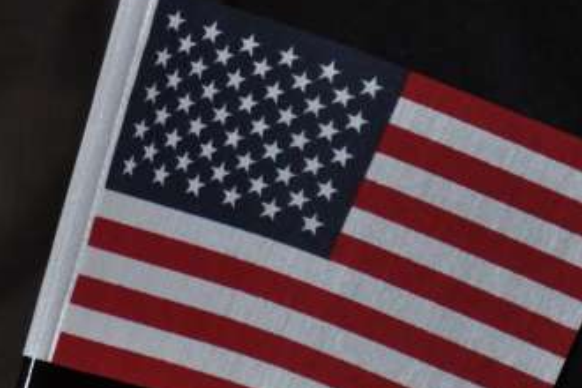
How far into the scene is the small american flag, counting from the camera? 891 mm.
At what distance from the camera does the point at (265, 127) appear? 883 mm.
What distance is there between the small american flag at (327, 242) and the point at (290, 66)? 53 mm.
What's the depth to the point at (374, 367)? 895 mm.
